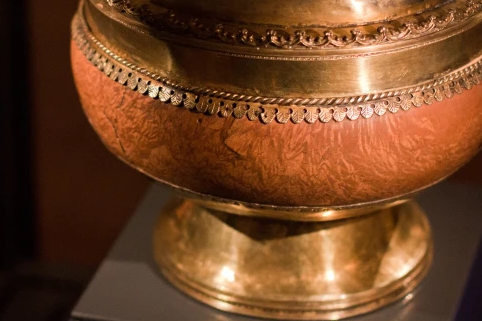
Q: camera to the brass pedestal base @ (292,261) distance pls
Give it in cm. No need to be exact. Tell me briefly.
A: Looks like 72 centimeters.
